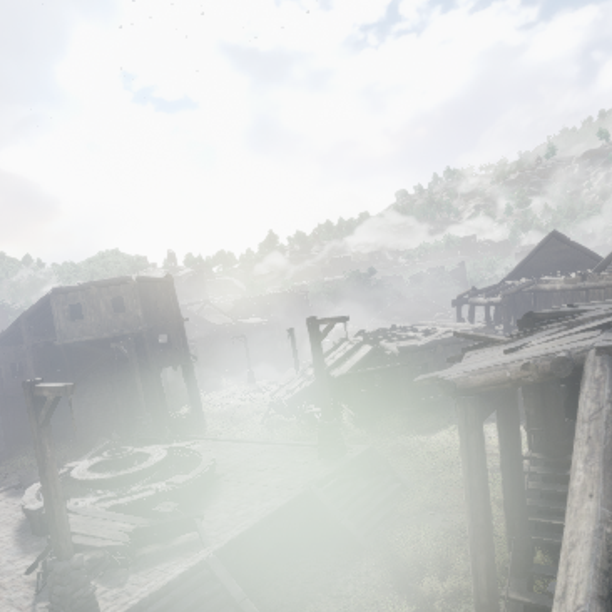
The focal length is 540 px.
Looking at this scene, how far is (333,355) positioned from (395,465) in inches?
573

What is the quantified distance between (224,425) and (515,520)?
73.4ft

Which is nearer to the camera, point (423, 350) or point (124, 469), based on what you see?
point (124, 469)

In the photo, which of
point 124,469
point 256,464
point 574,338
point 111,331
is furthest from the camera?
point 111,331

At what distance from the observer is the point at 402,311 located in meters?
79.3

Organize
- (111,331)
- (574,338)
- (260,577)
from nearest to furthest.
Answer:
1. (574,338)
2. (260,577)
3. (111,331)

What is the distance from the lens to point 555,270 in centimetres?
4286

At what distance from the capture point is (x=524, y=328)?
520 inches

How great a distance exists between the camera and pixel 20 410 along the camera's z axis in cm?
3418

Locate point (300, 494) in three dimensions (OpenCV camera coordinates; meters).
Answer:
(-0.23, 5.35, 14.87)

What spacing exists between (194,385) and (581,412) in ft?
91.5

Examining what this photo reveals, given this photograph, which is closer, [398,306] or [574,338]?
[574,338]

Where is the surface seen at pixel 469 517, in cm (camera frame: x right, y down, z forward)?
(283, 378, 962)

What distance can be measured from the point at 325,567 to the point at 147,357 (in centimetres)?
2046

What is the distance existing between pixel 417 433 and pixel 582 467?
1864cm

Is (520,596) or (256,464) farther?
(256,464)

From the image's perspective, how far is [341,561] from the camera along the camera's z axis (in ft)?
46.1

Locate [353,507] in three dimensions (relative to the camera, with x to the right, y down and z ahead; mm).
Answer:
(1332, 6002, 15714)

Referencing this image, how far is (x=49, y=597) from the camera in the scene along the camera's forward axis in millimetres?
9827

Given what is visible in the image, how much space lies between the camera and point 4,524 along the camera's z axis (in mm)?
15504

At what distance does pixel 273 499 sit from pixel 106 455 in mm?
5738

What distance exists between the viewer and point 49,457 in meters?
9.81

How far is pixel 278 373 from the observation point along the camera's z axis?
69287 mm
